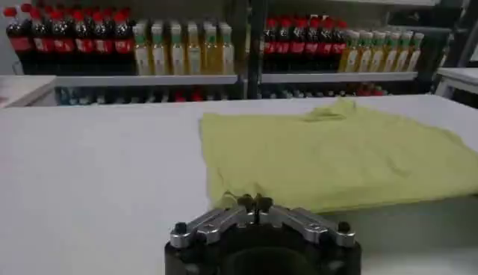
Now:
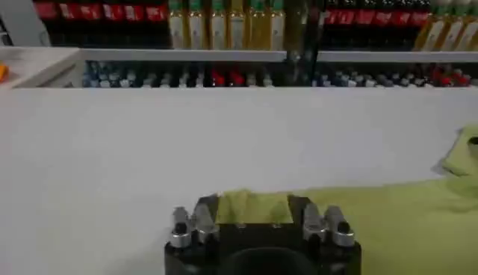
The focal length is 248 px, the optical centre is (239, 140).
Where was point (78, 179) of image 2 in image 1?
[75, 161]
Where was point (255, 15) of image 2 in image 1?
[209, 46]
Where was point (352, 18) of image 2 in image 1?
[287, 48]
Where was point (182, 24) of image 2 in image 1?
[147, 54]
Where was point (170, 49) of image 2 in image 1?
[137, 76]
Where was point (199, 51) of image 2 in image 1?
[162, 76]
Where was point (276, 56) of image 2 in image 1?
[229, 79]
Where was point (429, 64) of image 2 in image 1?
[355, 83]
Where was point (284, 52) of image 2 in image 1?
[236, 76]
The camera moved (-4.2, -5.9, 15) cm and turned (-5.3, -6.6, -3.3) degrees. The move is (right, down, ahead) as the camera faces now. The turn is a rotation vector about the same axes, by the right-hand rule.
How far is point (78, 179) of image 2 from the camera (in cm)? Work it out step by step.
In image 1: (75, 161)
Lens distortion: small
Without the rotation = (75, 161) rotated by (5.3, 6.6, 3.3) degrees = (113, 129)
Shift in y = 129 - 179 = -50 px
Pixels from centre = 129 - 140 = -11 px
Depth = (focal length × move down - pixels from centre × move ahead) / shift = (248 × (-5.9) - (-11) × 15) / (-50) = (-1463.2 - (-165)) / (-50) = -1298.2 / (-50) = 26.0 cm
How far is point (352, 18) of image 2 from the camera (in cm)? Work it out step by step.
In image 1: (287, 48)
Lens distortion: small
Without the rotation = (287, 48) rotated by (5.3, 6.6, 3.3) degrees = (326, 21)
Shift in x = 326 - 352 = -26 px
Pixels from centre = 326 - 239 = 87 px
Depth = (focal length × move right - pixels from centre × move ahead) / shift = (248 × (-4.2) - 87 × 15) / (-26) = (-1041.6 - 1305) / (-26) = -2346.6 / (-26) = 90.3 cm
